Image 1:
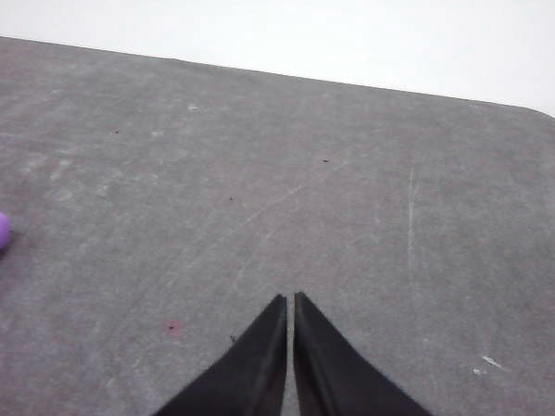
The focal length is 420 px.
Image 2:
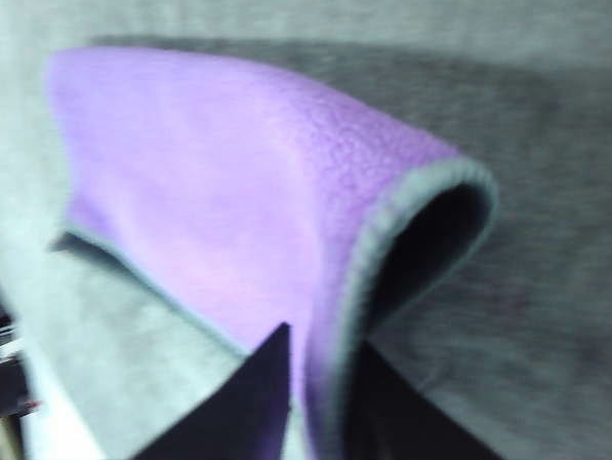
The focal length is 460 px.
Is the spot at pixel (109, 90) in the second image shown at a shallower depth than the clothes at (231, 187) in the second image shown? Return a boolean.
False
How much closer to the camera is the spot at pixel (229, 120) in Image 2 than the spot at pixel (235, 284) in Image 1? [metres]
0.136
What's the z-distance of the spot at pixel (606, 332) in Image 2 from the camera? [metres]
0.090
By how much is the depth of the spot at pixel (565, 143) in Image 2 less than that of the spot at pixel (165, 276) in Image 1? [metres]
0.196
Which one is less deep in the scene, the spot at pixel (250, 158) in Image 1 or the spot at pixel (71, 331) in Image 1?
spot at pixel (71, 331) in Image 1
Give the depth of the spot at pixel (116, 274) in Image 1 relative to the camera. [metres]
0.283
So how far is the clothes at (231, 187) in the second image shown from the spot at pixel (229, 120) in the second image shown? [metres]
0.023
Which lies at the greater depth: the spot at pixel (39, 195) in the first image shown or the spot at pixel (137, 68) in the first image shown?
spot at pixel (137, 68) in the first image shown
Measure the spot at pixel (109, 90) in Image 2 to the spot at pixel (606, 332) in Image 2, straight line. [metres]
0.200
